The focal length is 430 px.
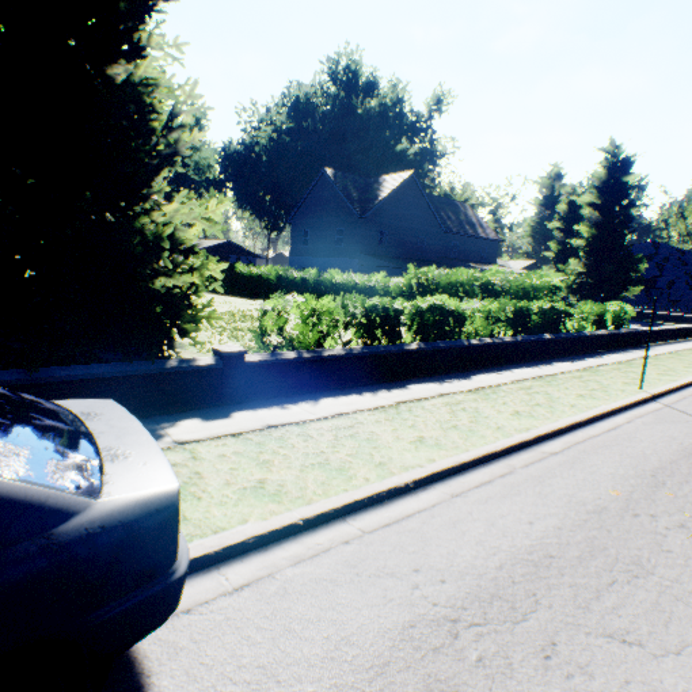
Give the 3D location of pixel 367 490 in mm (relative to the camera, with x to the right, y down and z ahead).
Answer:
(211, 1529, 4739)

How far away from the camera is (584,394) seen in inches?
394

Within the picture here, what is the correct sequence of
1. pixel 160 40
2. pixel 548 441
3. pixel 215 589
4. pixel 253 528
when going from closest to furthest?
pixel 215 589 < pixel 253 528 < pixel 160 40 < pixel 548 441

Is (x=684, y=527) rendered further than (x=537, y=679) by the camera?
Yes

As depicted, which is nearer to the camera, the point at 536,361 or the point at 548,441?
the point at 548,441

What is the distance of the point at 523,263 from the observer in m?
80.0

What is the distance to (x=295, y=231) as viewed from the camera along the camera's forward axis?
41.7 metres

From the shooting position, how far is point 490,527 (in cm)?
452

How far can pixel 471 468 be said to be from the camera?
19.2ft

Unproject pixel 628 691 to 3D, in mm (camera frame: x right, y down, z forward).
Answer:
(1703, 2085, 2868)

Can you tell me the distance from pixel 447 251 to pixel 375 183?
9.70 m

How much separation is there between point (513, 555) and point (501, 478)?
64.4 inches

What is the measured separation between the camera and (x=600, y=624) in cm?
338

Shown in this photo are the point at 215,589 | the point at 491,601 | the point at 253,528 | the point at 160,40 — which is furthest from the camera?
the point at 160,40

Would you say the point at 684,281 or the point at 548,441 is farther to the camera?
the point at 684,281

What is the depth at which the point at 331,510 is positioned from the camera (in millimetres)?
4330

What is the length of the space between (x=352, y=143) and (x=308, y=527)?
55.9 metres

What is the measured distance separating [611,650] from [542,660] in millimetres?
536

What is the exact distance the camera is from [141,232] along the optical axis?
6796 millimetres

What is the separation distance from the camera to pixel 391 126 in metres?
51.2

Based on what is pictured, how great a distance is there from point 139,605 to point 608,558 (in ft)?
13.1

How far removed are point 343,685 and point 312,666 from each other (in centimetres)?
22

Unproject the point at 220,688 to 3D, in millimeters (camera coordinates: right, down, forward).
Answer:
(-724, 1950, 2540)
